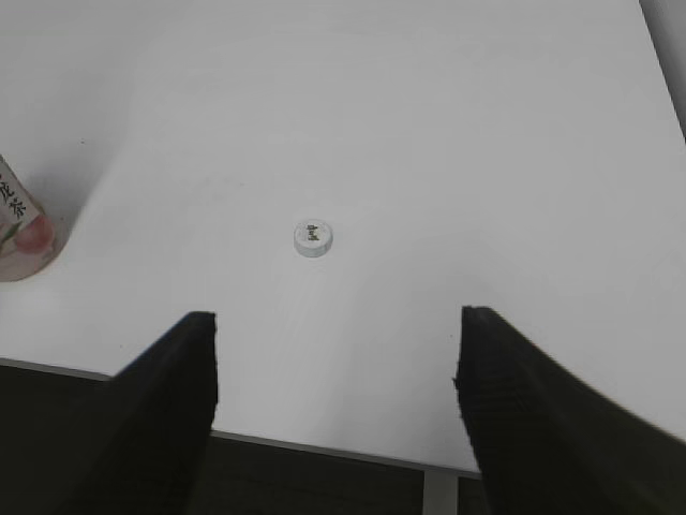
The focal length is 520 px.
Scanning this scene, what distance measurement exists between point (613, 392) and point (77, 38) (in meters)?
0.596

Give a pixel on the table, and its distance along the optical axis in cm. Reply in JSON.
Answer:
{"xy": [482, 161], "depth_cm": 47.4}

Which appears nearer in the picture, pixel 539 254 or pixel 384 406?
pixel 384 406

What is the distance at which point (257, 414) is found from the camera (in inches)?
13.35

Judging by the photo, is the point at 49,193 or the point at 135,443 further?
the point at 49,193

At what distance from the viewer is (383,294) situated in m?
0.393

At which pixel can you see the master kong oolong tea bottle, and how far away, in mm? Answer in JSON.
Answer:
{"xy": [19, 231], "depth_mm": 368}

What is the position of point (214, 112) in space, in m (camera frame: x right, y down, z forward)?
(-0.124, -0.120, 0.502)

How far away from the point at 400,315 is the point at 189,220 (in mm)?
187

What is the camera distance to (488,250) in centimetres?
41.8

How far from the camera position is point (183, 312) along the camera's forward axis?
14.95 inches

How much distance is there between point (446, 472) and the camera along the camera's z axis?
1.067 ft

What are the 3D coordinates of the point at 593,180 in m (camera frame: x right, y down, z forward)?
(0.217, -0.050, 0.464)

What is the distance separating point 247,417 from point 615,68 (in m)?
0.504

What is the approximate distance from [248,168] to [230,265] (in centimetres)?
10.0

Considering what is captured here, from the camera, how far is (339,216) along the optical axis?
0.434 m

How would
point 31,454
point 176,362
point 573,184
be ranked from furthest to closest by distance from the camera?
point 573,184
point 176,362
point 31,454

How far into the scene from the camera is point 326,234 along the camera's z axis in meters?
0.408

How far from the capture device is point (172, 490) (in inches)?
3.63
